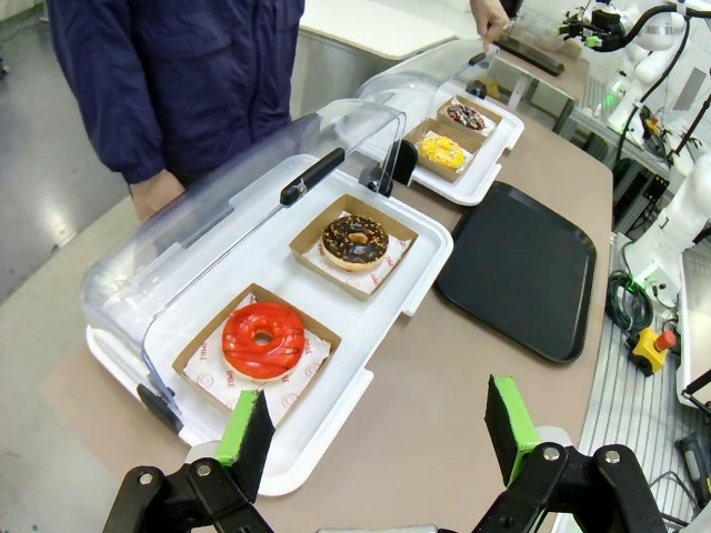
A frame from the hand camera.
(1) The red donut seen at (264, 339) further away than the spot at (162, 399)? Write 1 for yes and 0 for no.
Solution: 1
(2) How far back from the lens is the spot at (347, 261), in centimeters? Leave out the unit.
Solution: 53.3
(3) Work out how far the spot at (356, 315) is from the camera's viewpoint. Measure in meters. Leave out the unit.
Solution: 0.508
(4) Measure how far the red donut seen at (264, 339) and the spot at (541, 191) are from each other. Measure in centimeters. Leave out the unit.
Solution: 65.9
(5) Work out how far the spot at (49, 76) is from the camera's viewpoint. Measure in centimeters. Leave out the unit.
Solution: 220.1
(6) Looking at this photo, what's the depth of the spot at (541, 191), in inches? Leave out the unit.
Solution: 31.1
